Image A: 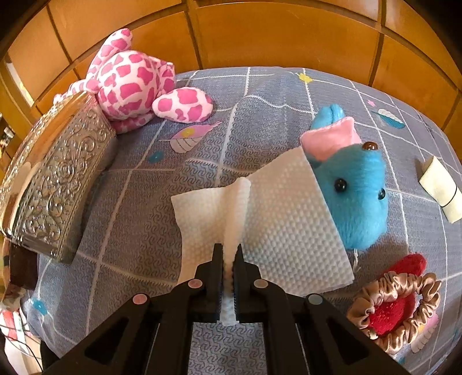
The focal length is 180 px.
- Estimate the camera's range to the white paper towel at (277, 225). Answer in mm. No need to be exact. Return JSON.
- {"answer_mm": 104}
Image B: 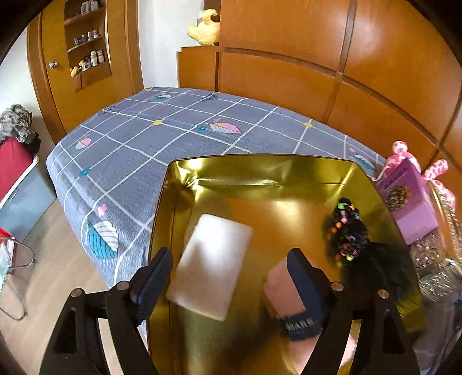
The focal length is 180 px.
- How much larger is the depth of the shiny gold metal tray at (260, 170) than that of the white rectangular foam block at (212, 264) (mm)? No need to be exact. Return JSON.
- {"answer_mm": 78}
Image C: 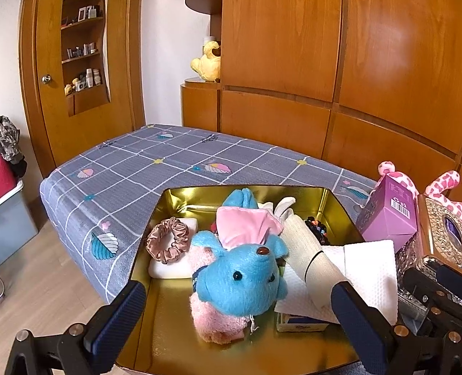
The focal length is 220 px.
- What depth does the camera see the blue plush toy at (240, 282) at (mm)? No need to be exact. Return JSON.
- {"answer_mm": 168}
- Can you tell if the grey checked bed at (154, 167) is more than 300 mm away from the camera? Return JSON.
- {"answer": true}
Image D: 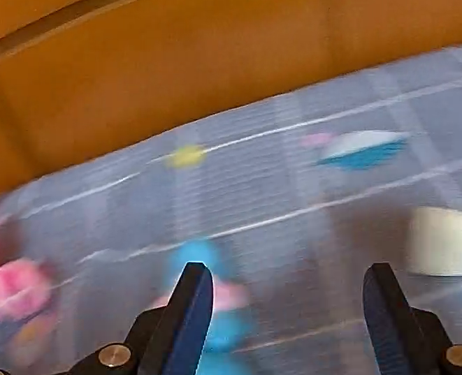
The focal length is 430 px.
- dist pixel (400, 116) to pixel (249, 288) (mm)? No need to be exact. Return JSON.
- {"answer_mm": 213}
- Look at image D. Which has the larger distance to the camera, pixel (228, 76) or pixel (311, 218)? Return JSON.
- {"answer": "pixel (228, 76)"}
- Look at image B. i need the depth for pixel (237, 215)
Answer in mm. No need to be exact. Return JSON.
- {"answer_mm": 217}
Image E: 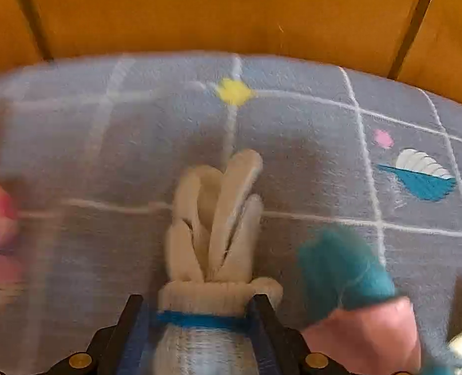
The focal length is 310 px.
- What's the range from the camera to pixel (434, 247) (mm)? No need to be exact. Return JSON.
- {"answer_mm": 180}
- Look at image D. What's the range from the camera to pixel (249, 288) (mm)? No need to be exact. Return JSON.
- {"answer_mm": 298}
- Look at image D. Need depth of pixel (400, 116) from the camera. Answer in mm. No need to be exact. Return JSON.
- {"answer_mm": 375}
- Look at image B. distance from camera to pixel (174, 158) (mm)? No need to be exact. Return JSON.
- {"answer_mm": 286}
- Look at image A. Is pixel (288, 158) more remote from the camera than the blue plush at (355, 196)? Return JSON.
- {"answer": true}
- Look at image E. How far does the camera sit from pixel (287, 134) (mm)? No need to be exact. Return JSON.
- {"answer_mm": 216}
